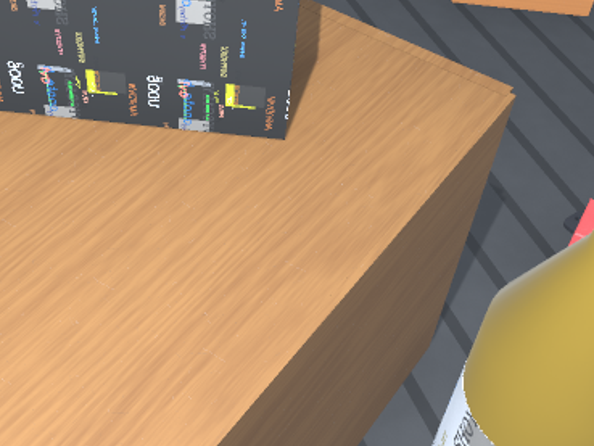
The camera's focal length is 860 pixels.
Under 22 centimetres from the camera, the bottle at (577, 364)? No
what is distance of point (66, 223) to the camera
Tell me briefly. Estimated at 33 centimetres.
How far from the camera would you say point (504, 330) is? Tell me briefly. 32 centimetres from the camera.
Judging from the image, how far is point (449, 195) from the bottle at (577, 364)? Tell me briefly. That's roughly 11 centimetres.
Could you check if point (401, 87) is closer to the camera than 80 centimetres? Yes
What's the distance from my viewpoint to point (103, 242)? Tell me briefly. Roughly 33 centimetres from the viewpoint.
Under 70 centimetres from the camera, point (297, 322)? Yes
